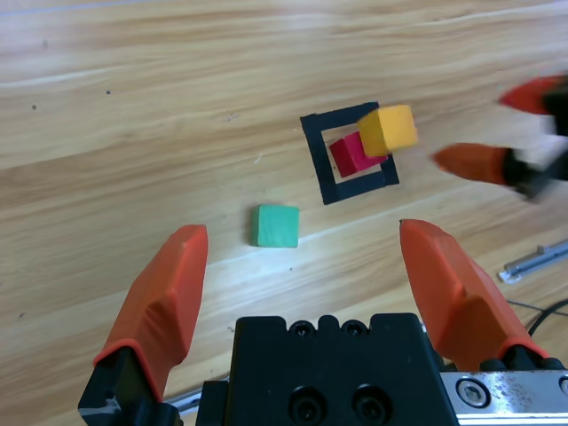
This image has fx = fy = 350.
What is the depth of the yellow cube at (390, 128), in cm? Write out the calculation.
True span: about 5.2 cm
Edges: (360, 137), (412, 123)
Apparent span = sqrt((412 - 360)^2 + (137 - 123)^2) = 54 px
Distance = focal length * true span / apparent span = 350 * 5.2 / 54 = 33.7 cm
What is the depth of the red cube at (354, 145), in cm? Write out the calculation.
True span: about 3.9 cm
Edges: (350, 134), (364, 168)
Apparent span = sqrt((364 - 350)^2 + (168 - 134)^2) = 37 px
Distance = focal length * true span / apparent span = 350 * 3.9 / 37 = 36.9 cm
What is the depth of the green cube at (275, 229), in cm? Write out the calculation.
True span: about 4.0 cm
Edges: (275, 205), (275, 247)
Apparent span = 247 - 205 = 42 px
Distance = focal length * true span / apparent span = 350 * 4.0 / 42 = 33.3 cm
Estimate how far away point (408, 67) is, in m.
0.434
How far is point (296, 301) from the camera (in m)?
0.381
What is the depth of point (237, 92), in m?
0.377
